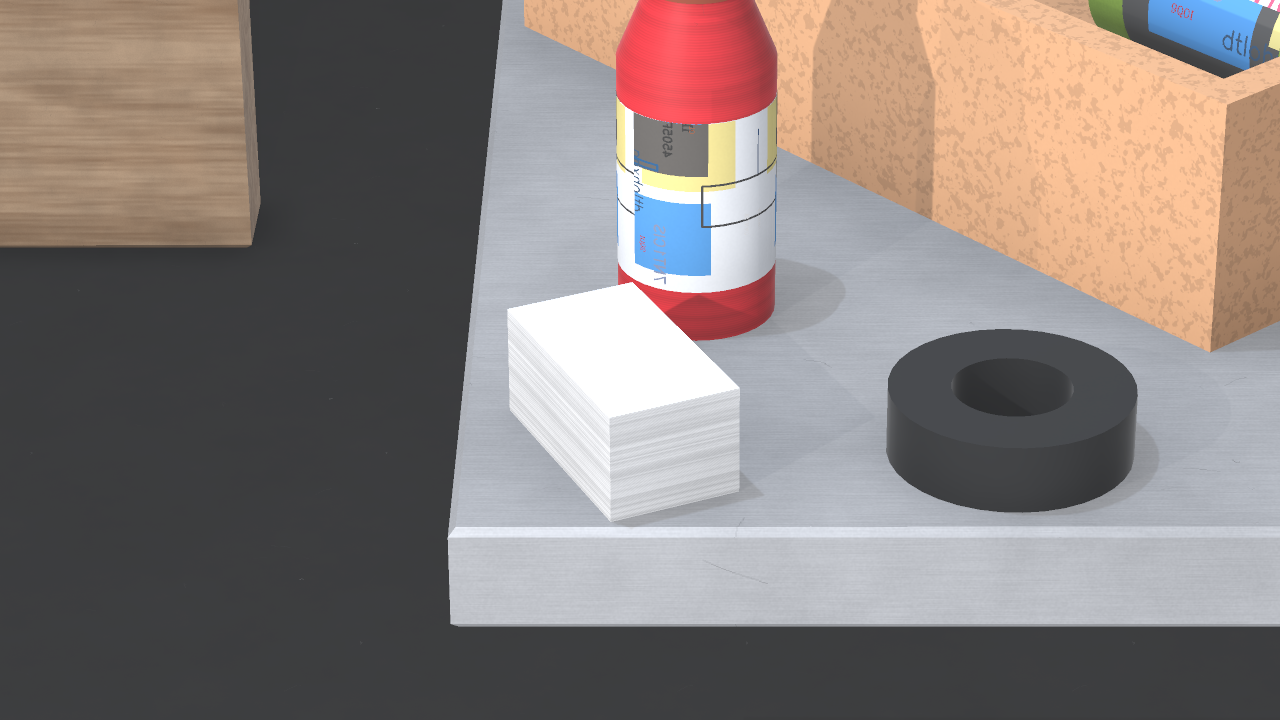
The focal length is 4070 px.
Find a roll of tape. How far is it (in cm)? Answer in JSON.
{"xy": [1011, 420], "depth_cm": 104.9}
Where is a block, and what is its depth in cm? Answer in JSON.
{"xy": [624, 401], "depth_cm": 103.5}
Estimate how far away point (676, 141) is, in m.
1.101
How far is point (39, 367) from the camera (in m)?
2.883
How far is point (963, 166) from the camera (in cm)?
117.7
